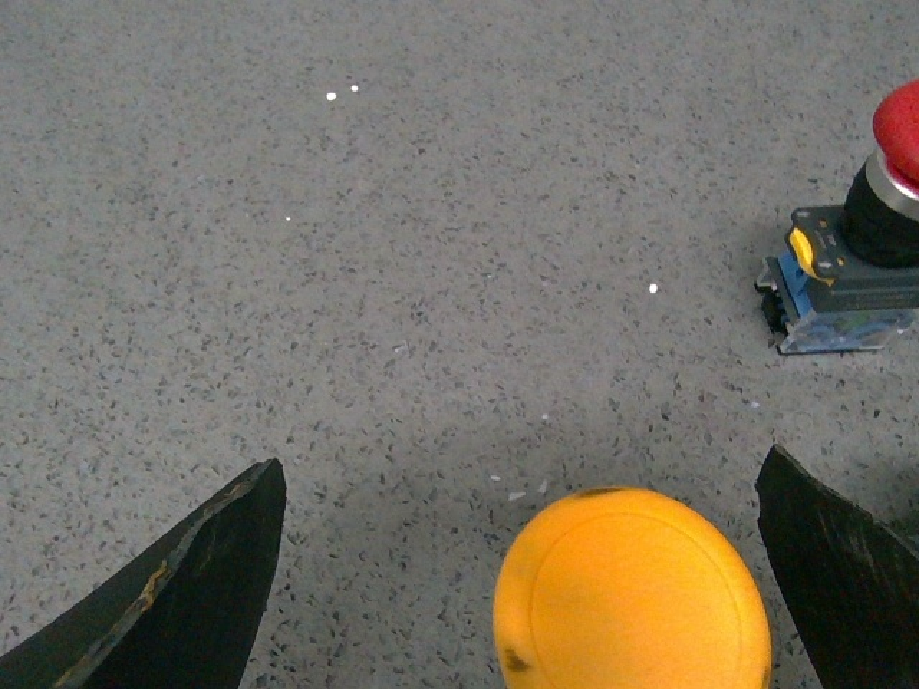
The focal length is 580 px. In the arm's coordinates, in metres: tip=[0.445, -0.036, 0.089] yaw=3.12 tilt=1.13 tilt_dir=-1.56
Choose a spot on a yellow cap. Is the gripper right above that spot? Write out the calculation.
Yellow cap: pixel (623, 592)
Going straight down, the gripper lands at: (502, 565)
Error right in the picture ~ 0.014 m
Error up in the picture ~ -0.023 m
Picture right, in the arm's axes = (cos(yaw), sin(yaw)) = (cos(3.12), sin(3.12)) = (-1.000, 0.022)
Picture up, in the arm's axes = (-sin(yaw), cos(yaw)) = (-0.022, -1.000)
Move = error right * picture right + error up * picture up = 0.014 * (-1.000, 0.022) + (-0.023) * (-0.022, -1.000) = (-0.013, 0.023) m
New position = tip + move = (0.445, -0.036) + (-0.013, 0.023) = (0.432, -0.013) m
Distance to move = sqrt((-0.013)**2 + 0.023**2) = 0.026 m
Lined up (within 0.02 m)? 0.026 >= 0.02, so no
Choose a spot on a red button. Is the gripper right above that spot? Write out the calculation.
Red button: pixel (892, 108)
Going straight down, the gripper lands at: (502, 565)
Error right in the picture ~ 0.092 m
Error up in the picture ~ 0.083 m
Picture right, in the arm's axes = (cos(yaw), sin(yaw)) = (cos(3.12), sin(3.12)) = (-1.000, 0.022)
Picture up, in the arm's axes = (-sin(yaw), cos(yaw)) = (-0.022, -1.000)
Move = error right * picture right + error up * picture up = 0.092 * (-1.000, 0.022) + 0.083 * (-0.022, -1.000) = (-0.094, -0.081) m
New position = tip + move = (0.445, -0.036) + (-0.094, -0.081) = (0.351, -0.117) m
Distance to move = sqrt((-0.094)**2 + (-0.081)**2) = 0.124 m
Lined up (within 0.02 m)? 0.124 >= 0.02, so no
